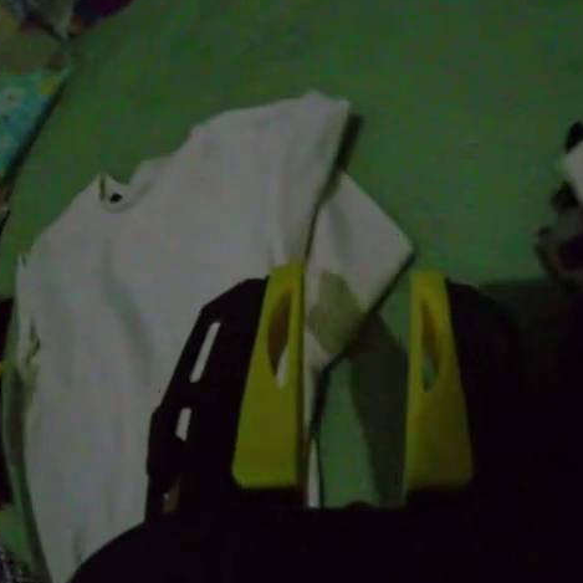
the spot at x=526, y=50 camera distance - 21.6 cm
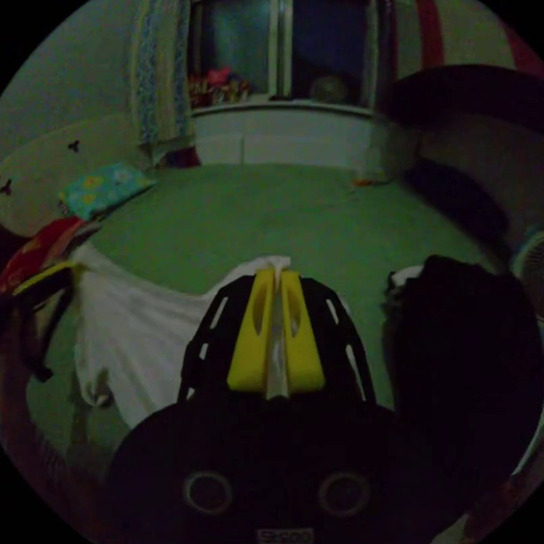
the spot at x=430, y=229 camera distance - 60.8 cm
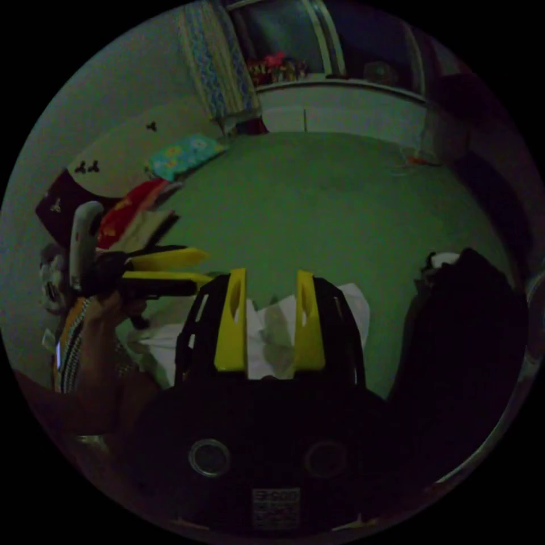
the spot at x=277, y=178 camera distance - 51.1 cm
